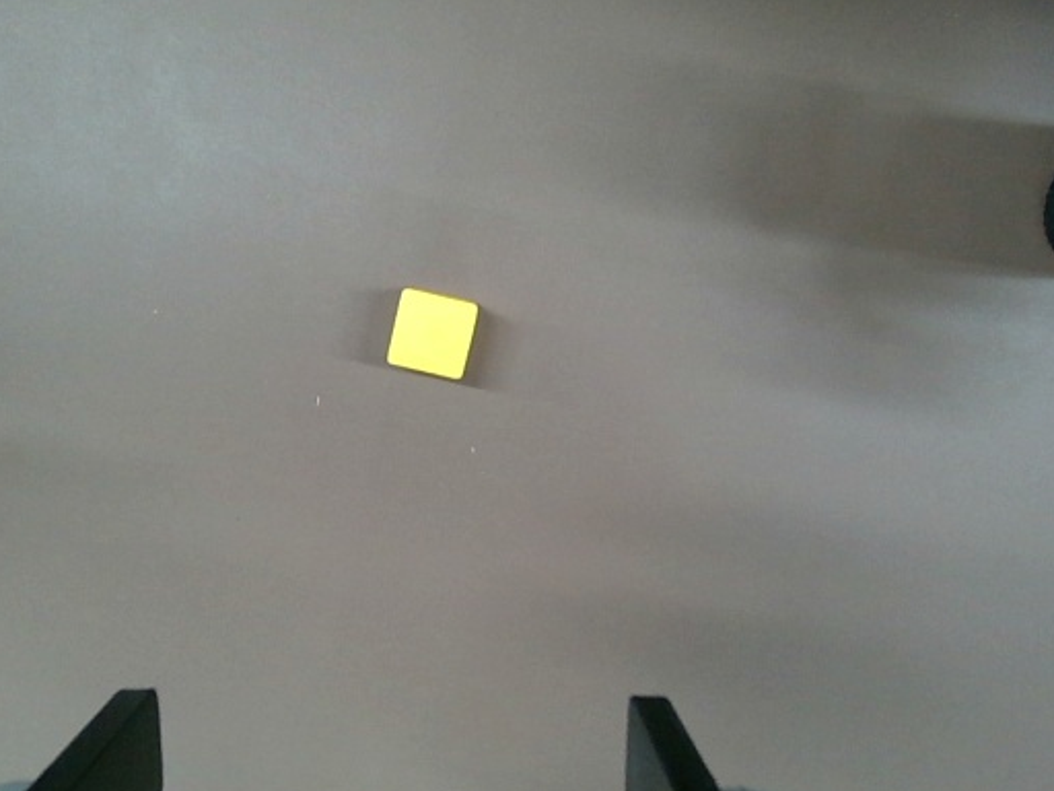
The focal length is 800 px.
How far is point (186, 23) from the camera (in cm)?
52.9
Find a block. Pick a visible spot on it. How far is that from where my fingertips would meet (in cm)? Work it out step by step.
Where the fingertips would meet: pixel (401, 715), depth ≈ 16.4 cm
Block: pixel (433, 324), depth ≈ 50.9 cm
Ahead = object depth - fingertip depth = 50.9 - 16.4 = 34.5 cm
Right of the fingertips ≈ -0.2 cm
Down from the fingertips ≈ -12.4 cm
Distance = √(ahead² + right² + down²) = √(34.5² + (-0.2)² + (-12.4)²) = 36.7 cm
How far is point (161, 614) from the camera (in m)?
0.608
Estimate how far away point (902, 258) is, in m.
0.539
